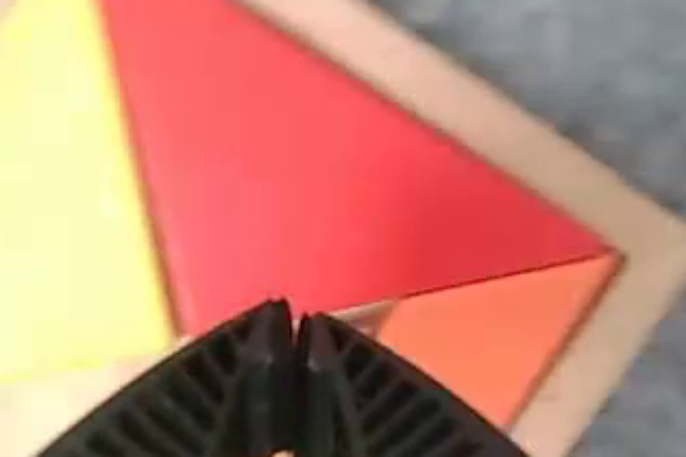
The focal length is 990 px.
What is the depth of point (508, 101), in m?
0.17
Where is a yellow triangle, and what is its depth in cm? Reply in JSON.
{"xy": [5, 266], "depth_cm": 15.8}
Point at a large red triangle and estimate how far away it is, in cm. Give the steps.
Location: (295, 186)
Edge pixels: (187, 332), (352, 76)
Apparent span = √((352 − 187)² + (332 − 76)²) = 305 px
True span ≈ 4.9 cm
Depth = focal length × true span / apparent span = 990 × 4.9 / 305 = 15.9 cm
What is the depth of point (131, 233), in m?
0.16
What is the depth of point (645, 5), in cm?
16.4
